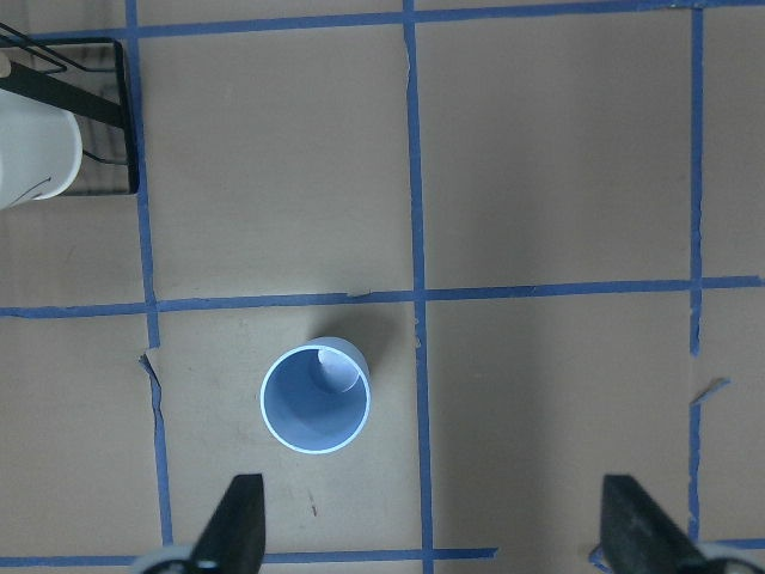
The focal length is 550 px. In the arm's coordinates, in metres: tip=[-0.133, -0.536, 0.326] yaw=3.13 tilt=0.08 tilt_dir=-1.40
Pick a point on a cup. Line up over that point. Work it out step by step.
Cup: pixel (313, 401)
Where the gripper would land: (409, 341)
Error right in the picture ~ -0.081 m
Error up in the picture ~ -0.046 m
Picture right, in the arm's axes = (cos(yaw), sin(yaw)) = (cos(3.13), sin(3.13)) = (-1.000, 0.012)
Picture up, in the arm's axes = (-sin(yaw), cos(yaw)) = (-0.012, -1.000)
Move = error right * picture right + error up * picture up = -0.081 * (-1.000, 0.012) + (-0.046) * (-0.012, -1.000) = (0.082, 0.045) m
Target = tip + move = (-0.133, -0.536) + (0.082, 0.045) = (-0.051, -0.491) m
Distance to move = sqrt(0.082**2 + 0.045**2) = 0.094 m
Already lined up (within 0.02 m)? 0.094 >= 0.02, so no
